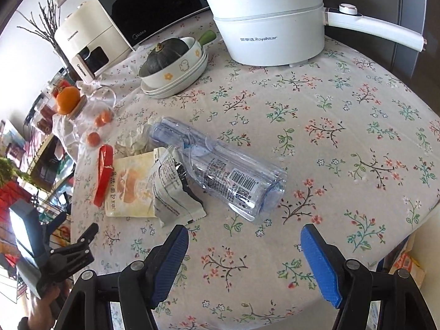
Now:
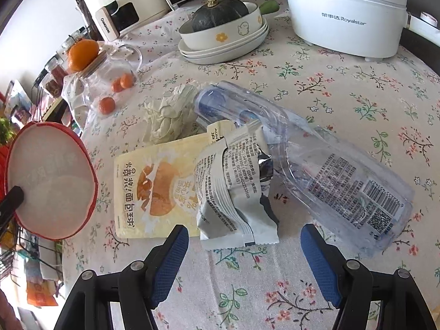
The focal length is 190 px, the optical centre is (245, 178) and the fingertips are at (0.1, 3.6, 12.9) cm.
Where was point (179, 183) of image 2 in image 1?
[139, 184]
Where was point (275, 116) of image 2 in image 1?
[188, 139]
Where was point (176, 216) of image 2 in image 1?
[136, 203]
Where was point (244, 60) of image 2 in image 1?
[189, 91]
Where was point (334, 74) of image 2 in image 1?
[256, 88]
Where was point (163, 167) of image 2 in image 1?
[131, 172]
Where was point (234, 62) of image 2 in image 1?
[182, 94]
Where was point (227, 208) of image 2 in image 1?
[167, 199]
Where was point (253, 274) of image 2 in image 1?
[192, 244]
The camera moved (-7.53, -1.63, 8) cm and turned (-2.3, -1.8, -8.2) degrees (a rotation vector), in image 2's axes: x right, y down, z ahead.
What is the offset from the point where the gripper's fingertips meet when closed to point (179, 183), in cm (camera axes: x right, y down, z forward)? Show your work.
Match in image 1: (139, 184)
Lens distortion: too large to triangulate
Depth ≈ 16.9 cm
Right of the camera ≈ -6.1 cm
Down from the camera ≈ 0.6 cm
From the fingertips = (right, down, depth) − fingertips = (-6.1, 0.6, 16.9) − (0.1, 3.6, 12.9) = (-6.2, -3.0, 4.0) cm
Is that point where the fingertips would close? no
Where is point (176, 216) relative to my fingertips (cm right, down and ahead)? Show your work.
Match in image 1: (136, 203)
Lens distortion: too large to triangulate
Depth ≈ 16.7 cm
Right of the camera ≈ -6.5 cm
Down from the camera ≈ 3.6 cm
From the fingertips = (right, down, depth) − fingertips = (-6.5, 3.6, 16.7) − (0.1, 3.6, 12.9) = (-6.6, 0.0, 3.8) cm
Is that point where the fingertips would close? no
